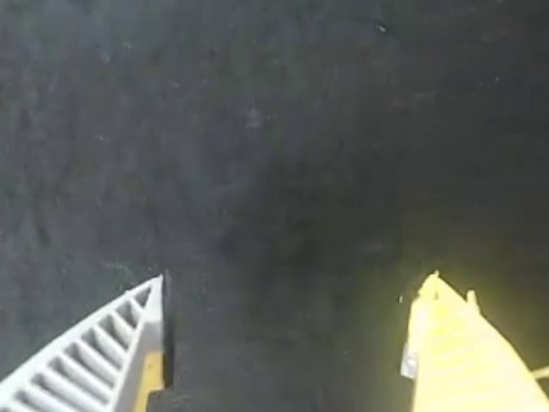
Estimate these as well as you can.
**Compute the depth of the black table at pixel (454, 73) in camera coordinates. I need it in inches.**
6.8 inches

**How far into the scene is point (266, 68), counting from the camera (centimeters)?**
17.4 centimeters

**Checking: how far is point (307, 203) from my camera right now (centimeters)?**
17.0 centimeters

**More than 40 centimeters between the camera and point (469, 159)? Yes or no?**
No

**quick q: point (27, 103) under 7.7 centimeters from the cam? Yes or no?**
No

